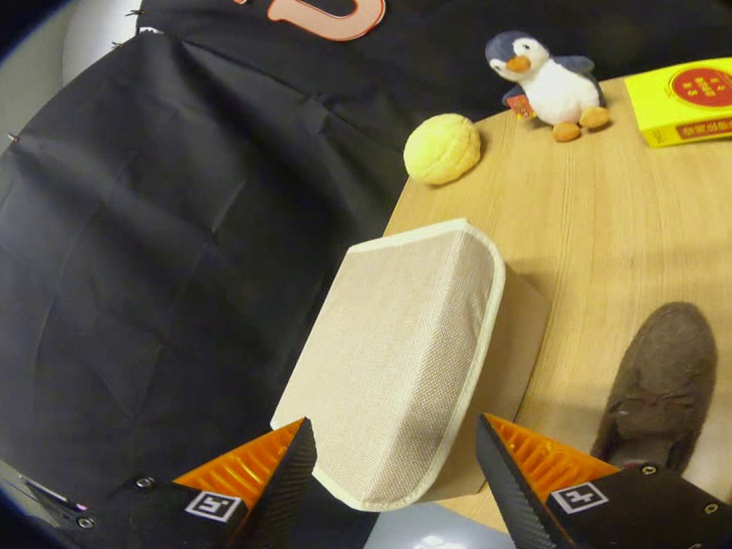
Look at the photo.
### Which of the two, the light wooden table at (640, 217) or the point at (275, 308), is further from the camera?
The point at (275, 308).

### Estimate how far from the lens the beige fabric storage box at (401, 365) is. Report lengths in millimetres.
Around 248 millimetres.

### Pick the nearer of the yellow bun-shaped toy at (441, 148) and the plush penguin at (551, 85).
The plush penguin.

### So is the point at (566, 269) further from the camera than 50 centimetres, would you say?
No.

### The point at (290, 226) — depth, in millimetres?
Around 1070 millimetres.

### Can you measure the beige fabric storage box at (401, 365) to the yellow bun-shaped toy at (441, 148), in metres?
Around 0.523 metres.

